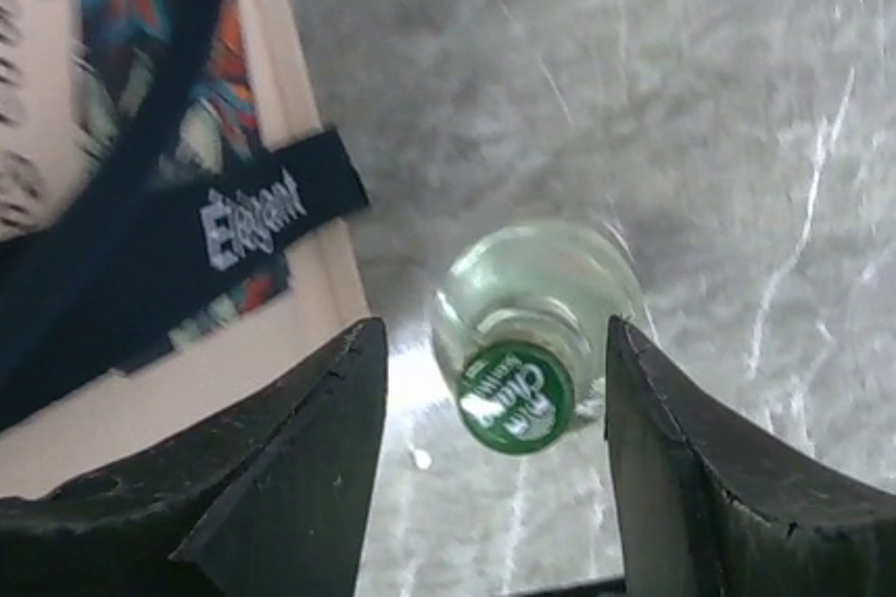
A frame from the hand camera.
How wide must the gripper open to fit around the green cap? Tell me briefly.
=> I'd say 2.6 centimeters.
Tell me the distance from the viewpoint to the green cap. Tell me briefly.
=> It's 18.4 centimeters away.
